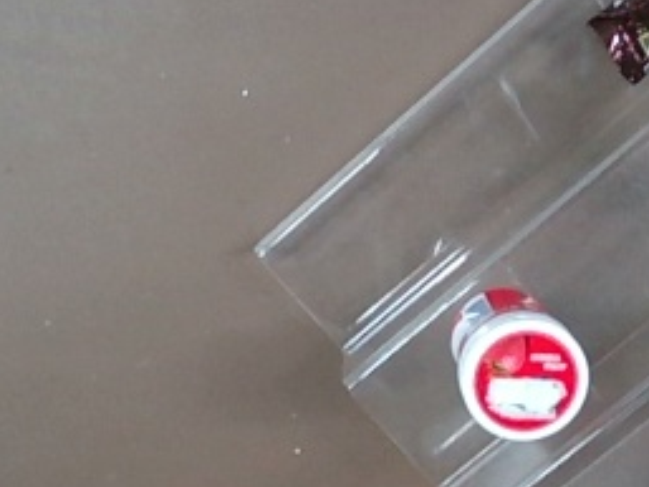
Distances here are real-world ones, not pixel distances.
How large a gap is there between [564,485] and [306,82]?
26.1cm

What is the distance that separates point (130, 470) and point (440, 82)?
286 mm

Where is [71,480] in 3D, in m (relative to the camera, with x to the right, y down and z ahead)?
(-0.149, 0.141, 0.595)

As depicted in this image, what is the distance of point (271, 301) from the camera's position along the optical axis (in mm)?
572

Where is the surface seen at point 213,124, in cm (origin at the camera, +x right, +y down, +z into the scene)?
(-5.9, -6.3, 55.9)

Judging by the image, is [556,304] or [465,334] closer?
[465,334]

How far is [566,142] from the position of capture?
0.549m

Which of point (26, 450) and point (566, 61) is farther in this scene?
point (26, 450)

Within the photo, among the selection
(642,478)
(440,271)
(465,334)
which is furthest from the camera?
(440,271)

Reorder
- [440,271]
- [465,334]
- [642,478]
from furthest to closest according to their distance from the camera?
[440,271]
[642,478]
[465,334]

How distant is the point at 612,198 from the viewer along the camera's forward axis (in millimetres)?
551

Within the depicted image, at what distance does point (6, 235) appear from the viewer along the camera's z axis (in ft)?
1.889

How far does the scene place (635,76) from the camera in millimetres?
479

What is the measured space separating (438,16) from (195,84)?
0.133m

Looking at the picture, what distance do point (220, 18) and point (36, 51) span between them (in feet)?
0.322

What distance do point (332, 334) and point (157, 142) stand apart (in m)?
0.141

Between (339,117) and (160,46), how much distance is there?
0.100 m

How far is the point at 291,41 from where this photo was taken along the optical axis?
55.0cm

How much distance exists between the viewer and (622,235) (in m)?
0.556

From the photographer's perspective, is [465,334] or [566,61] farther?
[566,61]

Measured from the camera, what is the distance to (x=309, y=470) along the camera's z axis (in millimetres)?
585

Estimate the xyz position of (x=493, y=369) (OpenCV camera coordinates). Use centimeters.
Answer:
(6.4, 4.8, 37.5)

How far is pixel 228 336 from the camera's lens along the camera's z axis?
57.6cm
